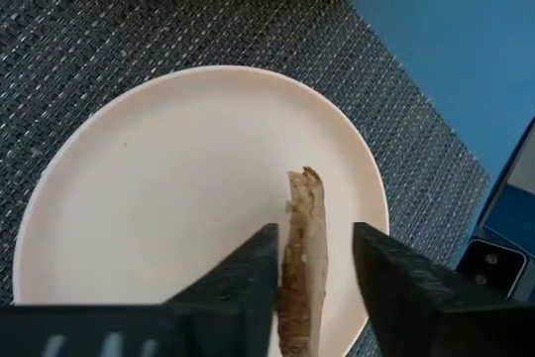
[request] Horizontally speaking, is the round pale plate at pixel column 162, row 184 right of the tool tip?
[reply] No
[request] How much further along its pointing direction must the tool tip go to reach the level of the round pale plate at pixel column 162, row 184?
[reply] About 0.04 meters
